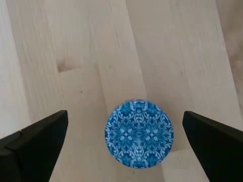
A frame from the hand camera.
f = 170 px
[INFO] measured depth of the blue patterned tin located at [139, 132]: 0.145 metres
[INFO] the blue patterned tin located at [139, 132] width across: 0.059 metres
